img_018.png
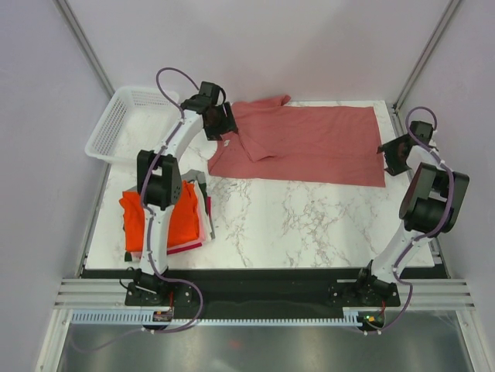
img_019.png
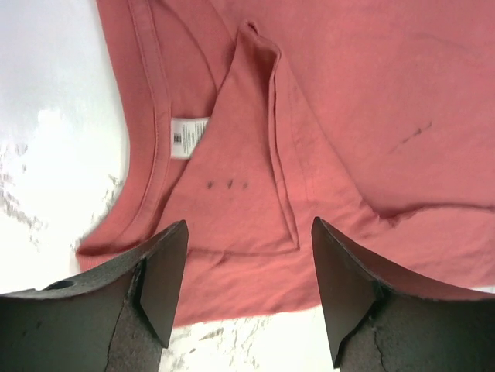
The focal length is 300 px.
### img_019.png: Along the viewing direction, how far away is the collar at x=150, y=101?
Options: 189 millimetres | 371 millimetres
189 millimetres

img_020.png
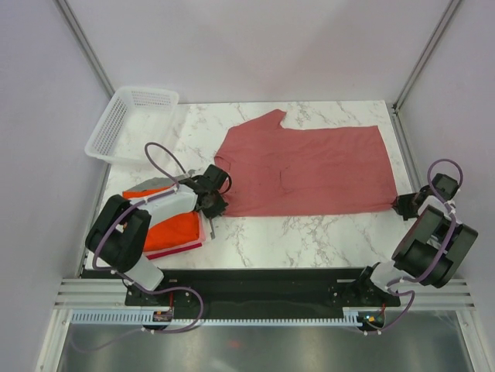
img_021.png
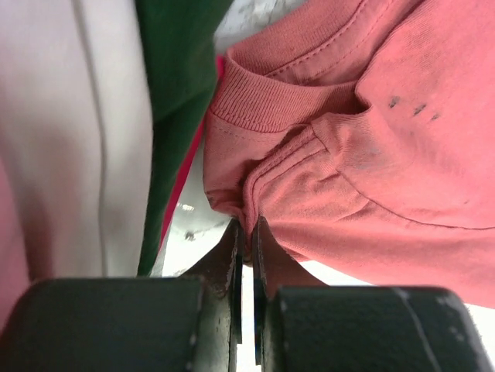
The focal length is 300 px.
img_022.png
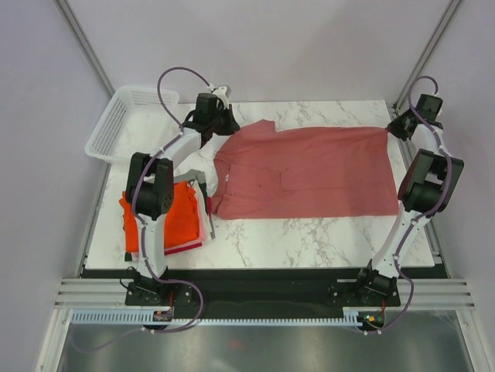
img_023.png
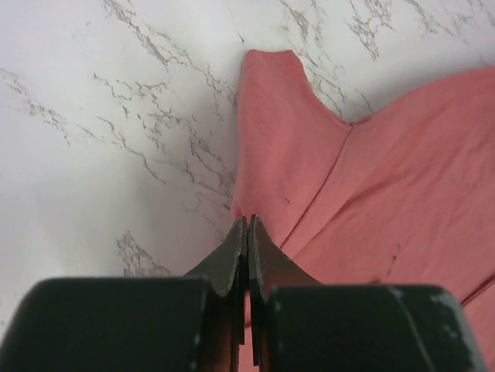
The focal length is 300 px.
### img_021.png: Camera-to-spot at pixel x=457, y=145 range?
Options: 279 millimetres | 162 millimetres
162 millimetres

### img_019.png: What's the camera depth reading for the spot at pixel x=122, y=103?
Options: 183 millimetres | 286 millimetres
183 millimetres

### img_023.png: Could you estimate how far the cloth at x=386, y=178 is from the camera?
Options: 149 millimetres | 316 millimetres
316 millimetres

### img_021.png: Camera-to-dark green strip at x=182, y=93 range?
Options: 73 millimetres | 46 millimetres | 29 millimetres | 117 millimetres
73 millimetres

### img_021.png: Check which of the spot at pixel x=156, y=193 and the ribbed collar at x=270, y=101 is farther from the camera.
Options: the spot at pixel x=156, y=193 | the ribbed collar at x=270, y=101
the ribbed collar at x=270, y=101

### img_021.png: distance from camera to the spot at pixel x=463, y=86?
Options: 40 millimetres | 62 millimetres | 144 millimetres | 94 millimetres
144 millimetres

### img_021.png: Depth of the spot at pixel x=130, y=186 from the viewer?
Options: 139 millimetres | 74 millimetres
74 millimetres

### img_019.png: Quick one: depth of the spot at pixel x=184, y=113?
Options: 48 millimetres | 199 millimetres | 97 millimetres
199 millimetres

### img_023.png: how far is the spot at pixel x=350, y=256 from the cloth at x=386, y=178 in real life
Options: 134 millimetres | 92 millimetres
92 millimetres

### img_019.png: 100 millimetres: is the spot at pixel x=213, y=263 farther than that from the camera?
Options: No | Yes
Yes

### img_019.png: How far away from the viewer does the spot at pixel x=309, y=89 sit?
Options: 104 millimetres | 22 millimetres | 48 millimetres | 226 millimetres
226 millimetres

